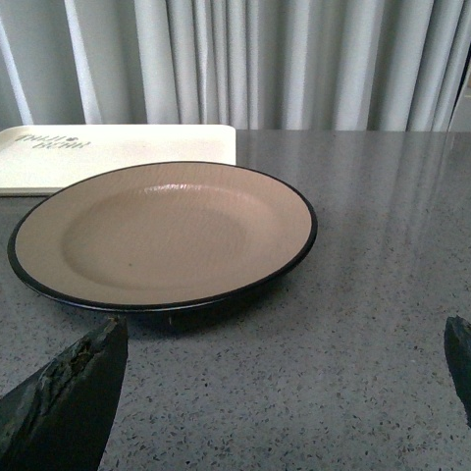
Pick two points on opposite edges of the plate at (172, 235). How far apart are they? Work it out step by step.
True size ~ 21.5 cm
Opposite edges: (7, 246), (316, 227)
Size in the image = sqrt((316 - 7)**2 + (246 - 227)**2) = 310 px
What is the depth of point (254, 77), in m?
0.659
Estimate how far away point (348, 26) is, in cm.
64.3
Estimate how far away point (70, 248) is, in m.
0.294
